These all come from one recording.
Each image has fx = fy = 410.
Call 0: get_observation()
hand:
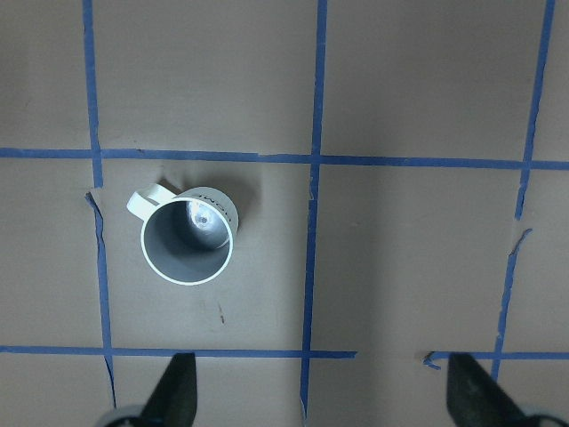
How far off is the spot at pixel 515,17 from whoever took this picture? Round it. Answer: 43 centimeters
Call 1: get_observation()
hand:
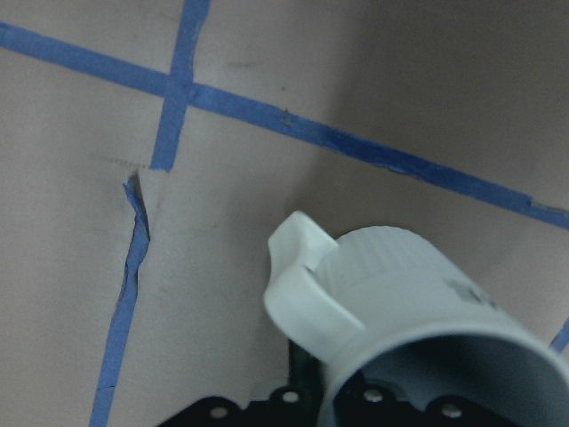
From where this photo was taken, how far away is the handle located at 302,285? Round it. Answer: 14 centimeters
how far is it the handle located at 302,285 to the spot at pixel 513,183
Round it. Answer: 13 centimeters
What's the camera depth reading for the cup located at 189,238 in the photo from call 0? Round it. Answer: 47 centimeters
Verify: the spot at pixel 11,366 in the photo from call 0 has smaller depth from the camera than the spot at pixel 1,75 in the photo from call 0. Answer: no
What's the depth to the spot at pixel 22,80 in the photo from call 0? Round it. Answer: 43 centimeters
